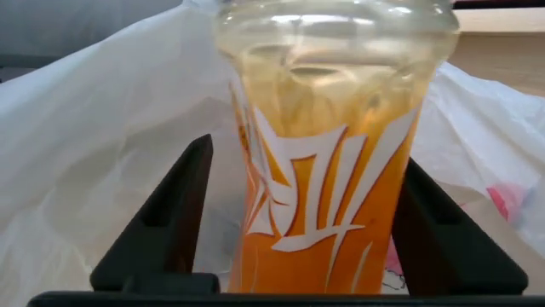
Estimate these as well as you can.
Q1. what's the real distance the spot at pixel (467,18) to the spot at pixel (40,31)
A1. Somewhere around 18.7 inches.

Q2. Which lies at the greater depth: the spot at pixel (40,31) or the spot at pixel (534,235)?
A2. The farther one is the spot at pixel (40,31).

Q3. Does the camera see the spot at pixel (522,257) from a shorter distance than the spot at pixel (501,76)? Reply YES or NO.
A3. YES

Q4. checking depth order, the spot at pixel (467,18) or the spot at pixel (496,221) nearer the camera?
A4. It's the spot at pixel (496,221).

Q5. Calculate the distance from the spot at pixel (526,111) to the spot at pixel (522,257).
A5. My estimate is 3.6 inches.

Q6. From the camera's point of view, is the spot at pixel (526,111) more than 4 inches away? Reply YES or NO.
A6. YES

